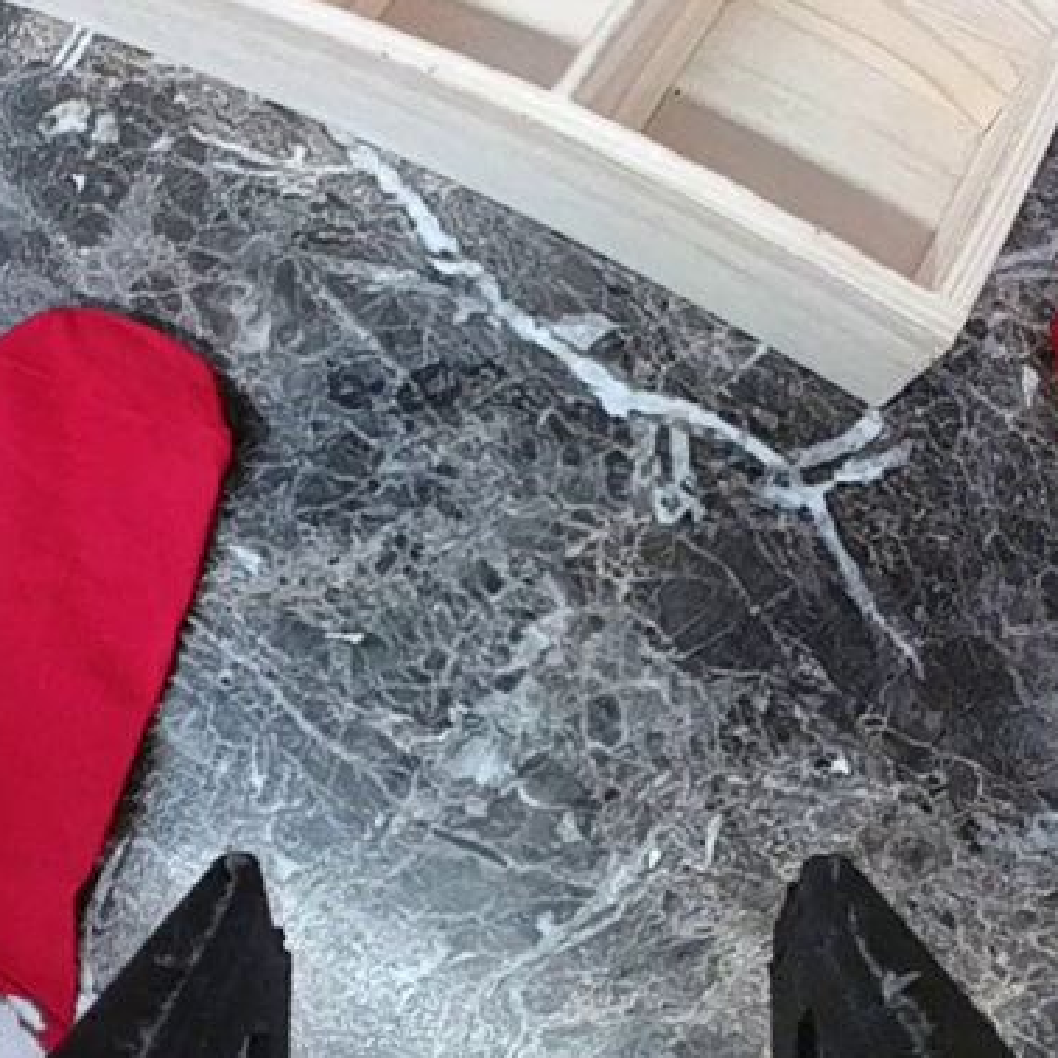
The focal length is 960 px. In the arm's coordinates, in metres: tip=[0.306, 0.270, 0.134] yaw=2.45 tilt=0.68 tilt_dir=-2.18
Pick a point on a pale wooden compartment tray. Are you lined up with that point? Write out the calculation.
Pale wooden compartment tray: pixel (785, 107)
Spot straight below the gripper: (573, 759)
Gap right in the picture ≈ 0.051 m
Gap up in the picture ≈ 0.149 m
Picture right, in the arm's axes = (cos(yaw), sin(yaw)) = (cos(2.45), sin(2.45)) = (-0.770, 0.638)
Picture up, in the arm's axes = (-sin(yaw), cos(yaw)) = (-0.638, -0.770)
Move = gap right × picture right + gap up × picture up = 0.051 × (-0.770, 0.638) + 0.149 × (-0.638, -0.770) = (-0.134, -0.082) m
Goal = tip + move = (0.306, 0.270) + (-0.134, -0.082) = (0.172, 0.188) m
Distance to move = √((-0.134)² + (-0.082)²) = 0.157 m
Lined up (within 0.02 m)? 0.157 ≥ 0.02, so no
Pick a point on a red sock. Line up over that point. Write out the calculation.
Red sock: pixel (68, 527)
Spot straight below the gripper: (573, 759)
Gap right in the picture ≈ -0.120 m
Gap up in the picture ≈ 0.051 m
Picture right, in the arm's axes = (cos(yaw), sin(yaw)) = (cos(2.45), sin(2.45)) = (-0.770, 0.638)
Picture up, in the arm's axes = (-sin(yaw), cos(yaw)) = (-0.638, -0.770)
Move = gap right × picture right + gap up × picture up = -0.120 × (-0.770, 0.638) + 0.051 × (-0.638, -0.770) = (0.060, -0.116) m
Goal = tip + move = (0.306, 0.270) + (0.060, -0.116) = (0.366, 0.154) m
Distance to move = √(0.060² + (-0.116)²) = 0.131 m
Lined up already (within 0.02 m)? 0.131 ≥ 0.02, so no
